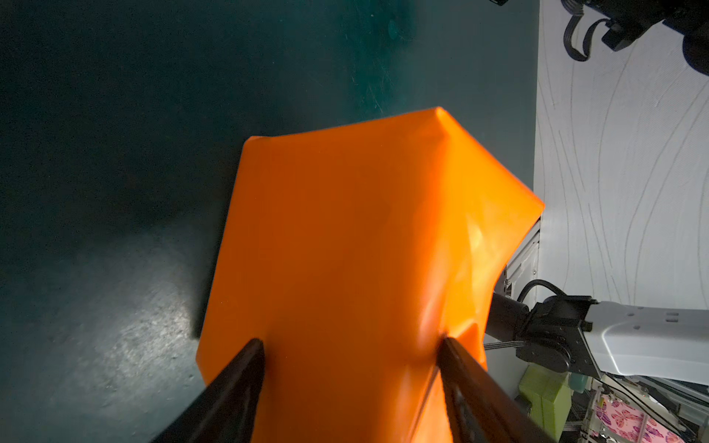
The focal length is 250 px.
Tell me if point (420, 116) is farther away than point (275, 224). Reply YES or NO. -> NO.
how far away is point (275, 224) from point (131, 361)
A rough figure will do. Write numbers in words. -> One hundred eighteen millimetres.
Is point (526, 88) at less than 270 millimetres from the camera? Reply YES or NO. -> NO.
